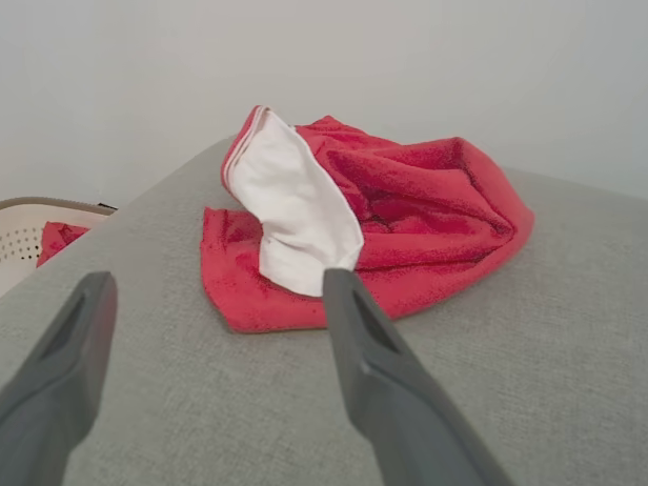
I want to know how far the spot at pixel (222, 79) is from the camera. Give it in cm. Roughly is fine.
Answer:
81 cm or so.
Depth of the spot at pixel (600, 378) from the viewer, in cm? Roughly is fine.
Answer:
The spot at pixel (600, 378) sits about 30 cm away.
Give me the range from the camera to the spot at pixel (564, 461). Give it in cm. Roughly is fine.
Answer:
Roughly 26 cm from the viewpoint.
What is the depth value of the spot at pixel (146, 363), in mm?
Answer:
Somewhere near 270 mm.
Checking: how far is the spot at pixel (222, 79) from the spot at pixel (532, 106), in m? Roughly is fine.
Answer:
0.44 m
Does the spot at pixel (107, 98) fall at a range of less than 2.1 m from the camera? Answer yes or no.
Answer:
yes
